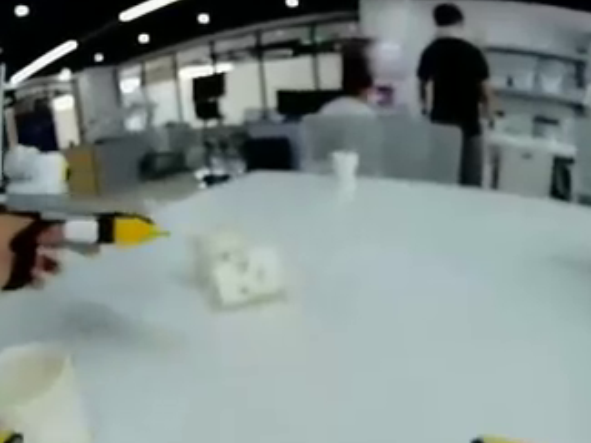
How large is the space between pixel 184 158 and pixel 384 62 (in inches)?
142.99

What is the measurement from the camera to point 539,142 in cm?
241.1

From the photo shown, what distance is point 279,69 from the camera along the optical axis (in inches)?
219.44

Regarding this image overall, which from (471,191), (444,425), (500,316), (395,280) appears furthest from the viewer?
(471,191)

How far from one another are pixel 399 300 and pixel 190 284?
0.286 m

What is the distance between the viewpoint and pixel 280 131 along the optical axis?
4.753m

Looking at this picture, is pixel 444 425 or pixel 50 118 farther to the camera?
pixel 50 118

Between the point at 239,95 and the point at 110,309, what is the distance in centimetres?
572.5

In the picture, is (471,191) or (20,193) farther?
(471,191)

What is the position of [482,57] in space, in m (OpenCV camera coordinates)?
(1.206, -1.064, 2.085)

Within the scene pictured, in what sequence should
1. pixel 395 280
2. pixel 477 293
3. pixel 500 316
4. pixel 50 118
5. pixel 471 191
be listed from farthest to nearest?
pixel 50 118 > pixel 471 191 > pixel 395 280 > pixel 477 293 > pixel 500 316

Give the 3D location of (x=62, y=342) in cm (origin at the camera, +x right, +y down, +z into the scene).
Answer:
(-27.4, 13.9, 37.9)

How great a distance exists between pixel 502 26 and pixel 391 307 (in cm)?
503.6

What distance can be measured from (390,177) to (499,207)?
1.763 feet

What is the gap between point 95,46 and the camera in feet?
16.812

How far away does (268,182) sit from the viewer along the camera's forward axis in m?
1.167

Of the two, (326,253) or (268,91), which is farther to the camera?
(268,91)

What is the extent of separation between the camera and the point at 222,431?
0.871 feet

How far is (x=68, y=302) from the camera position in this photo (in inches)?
18.73

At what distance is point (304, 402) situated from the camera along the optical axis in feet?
0.977

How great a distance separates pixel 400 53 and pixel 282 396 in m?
3.236

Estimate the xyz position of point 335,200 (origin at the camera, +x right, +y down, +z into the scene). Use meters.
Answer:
(0.096, -0.051, 0.922)

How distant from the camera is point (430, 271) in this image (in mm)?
533
